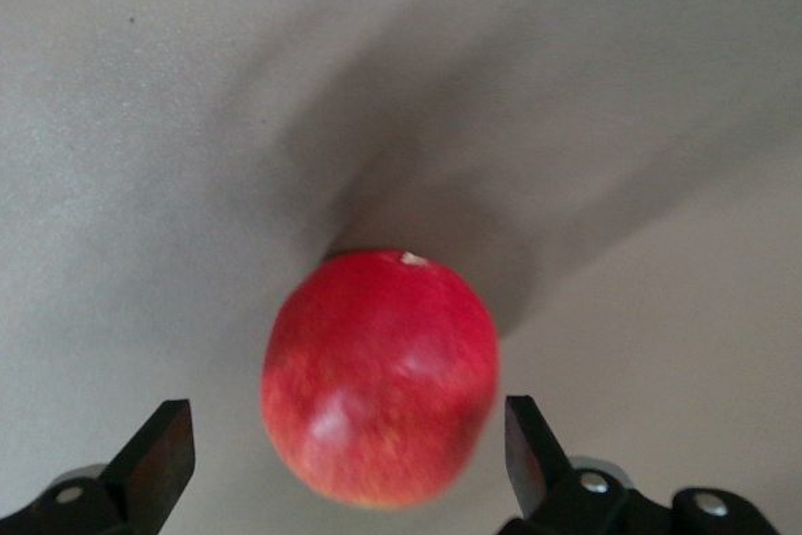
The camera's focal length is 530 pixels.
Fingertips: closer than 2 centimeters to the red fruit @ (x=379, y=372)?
no
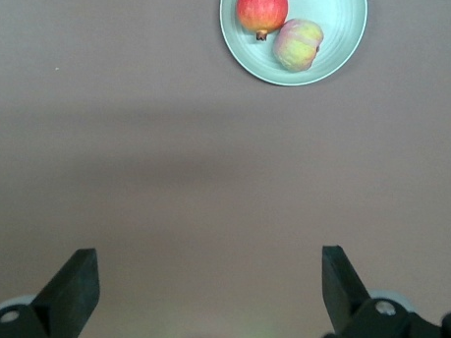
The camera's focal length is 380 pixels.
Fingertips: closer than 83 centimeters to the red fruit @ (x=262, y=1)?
yes
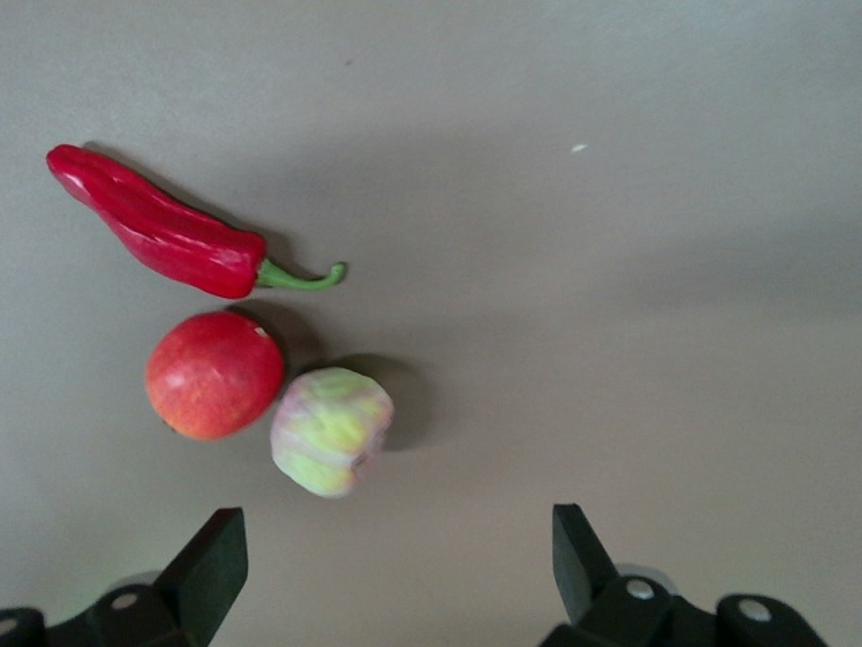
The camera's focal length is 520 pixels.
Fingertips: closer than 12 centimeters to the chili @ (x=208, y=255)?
no
